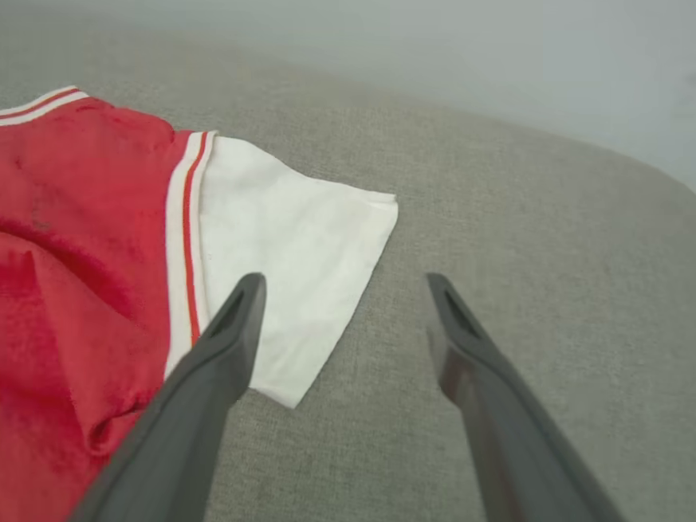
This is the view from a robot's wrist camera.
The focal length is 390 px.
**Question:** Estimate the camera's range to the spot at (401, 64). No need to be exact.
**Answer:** ~47 centimeters

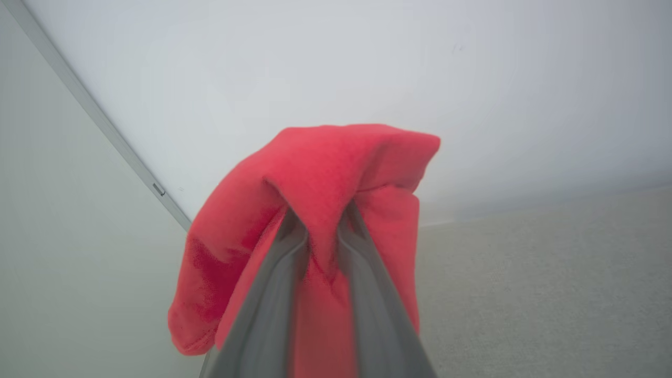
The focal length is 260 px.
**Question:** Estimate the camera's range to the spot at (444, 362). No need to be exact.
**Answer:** ~28 centimeters

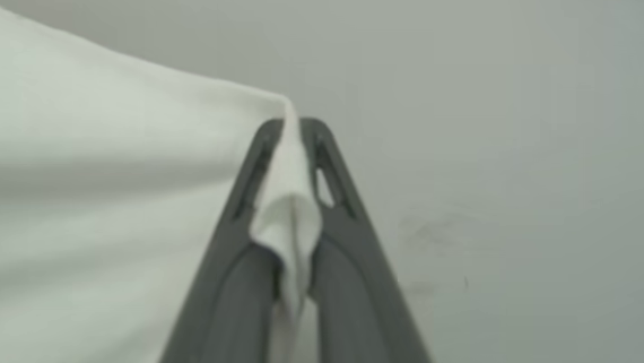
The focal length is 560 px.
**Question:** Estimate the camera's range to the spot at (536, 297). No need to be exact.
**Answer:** ~77 centimeters

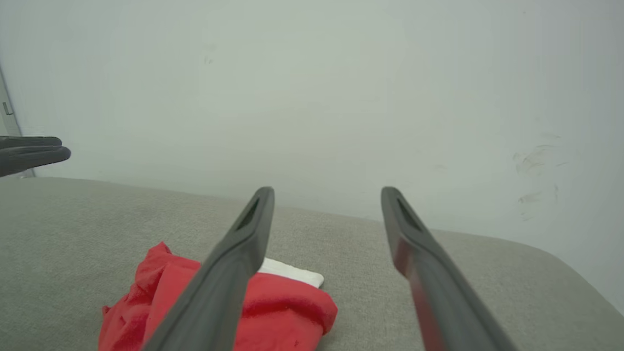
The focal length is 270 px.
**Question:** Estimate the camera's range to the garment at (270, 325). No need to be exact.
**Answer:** ~18 centimeters

